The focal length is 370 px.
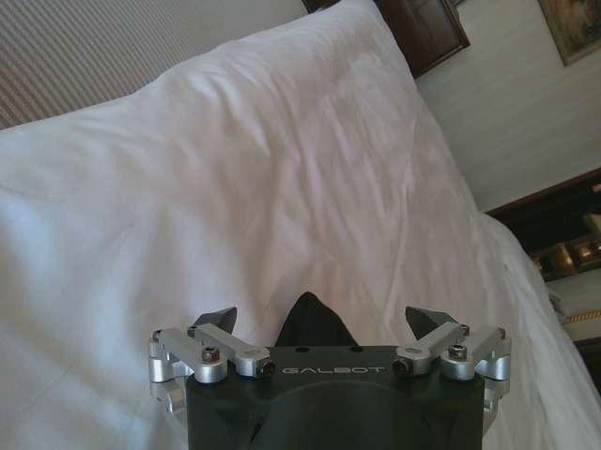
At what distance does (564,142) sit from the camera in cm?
306.3

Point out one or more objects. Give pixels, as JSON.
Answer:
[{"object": "clothes", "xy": [313, 322]}]

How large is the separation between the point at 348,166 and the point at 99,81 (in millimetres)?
325

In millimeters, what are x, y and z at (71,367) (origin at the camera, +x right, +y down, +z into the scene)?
(-100, 59, 160)

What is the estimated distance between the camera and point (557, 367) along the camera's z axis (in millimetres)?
1034

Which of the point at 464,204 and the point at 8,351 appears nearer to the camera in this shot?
the point at 8,351

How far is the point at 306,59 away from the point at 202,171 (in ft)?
1.170

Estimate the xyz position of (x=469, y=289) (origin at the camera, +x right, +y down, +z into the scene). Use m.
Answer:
(0.341, 0.120, 0.756)

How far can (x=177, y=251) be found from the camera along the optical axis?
0.717 ft

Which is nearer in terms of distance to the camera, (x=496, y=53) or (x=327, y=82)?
(x=327, y=82)

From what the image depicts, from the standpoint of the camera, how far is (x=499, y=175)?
10.997ft

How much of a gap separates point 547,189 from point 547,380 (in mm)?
2790

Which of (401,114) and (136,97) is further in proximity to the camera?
(401,114)

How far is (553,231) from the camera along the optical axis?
327.2 centimetres

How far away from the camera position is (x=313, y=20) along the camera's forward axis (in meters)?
0.847

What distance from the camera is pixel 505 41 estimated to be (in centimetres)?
279.6

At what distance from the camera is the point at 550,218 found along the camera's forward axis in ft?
10.693

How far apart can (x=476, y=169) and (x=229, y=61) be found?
11.210ft
